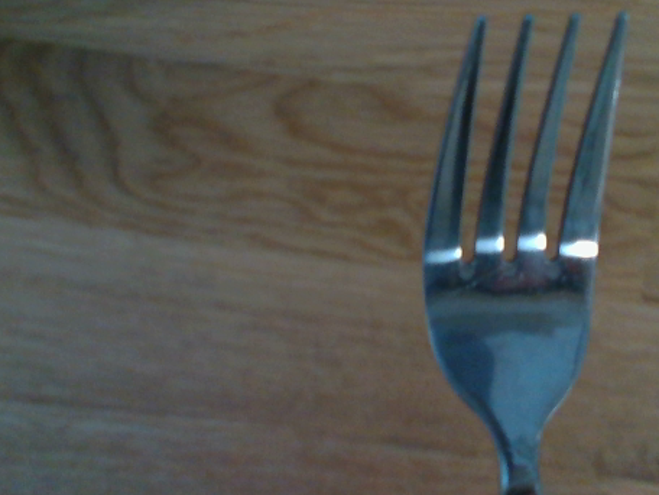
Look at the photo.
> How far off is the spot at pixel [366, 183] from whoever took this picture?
23.8 centimetres
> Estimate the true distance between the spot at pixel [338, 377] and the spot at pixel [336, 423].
1.3 centimetres
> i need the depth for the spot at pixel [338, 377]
24.2 centimetres
